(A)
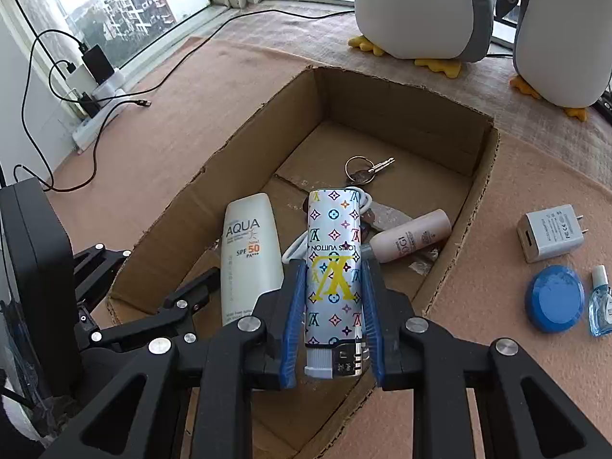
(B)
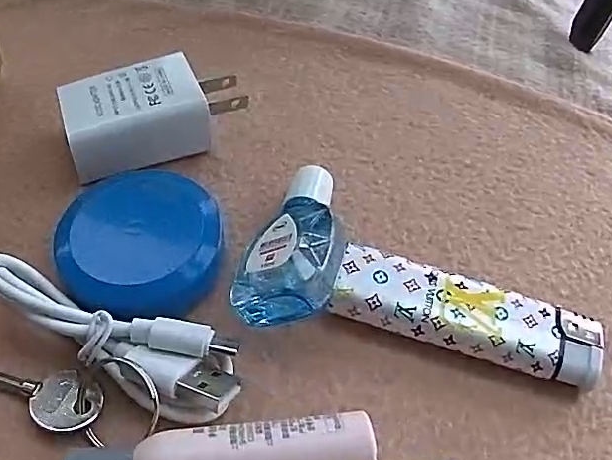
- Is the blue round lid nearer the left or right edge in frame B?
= left
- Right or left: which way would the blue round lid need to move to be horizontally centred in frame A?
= left
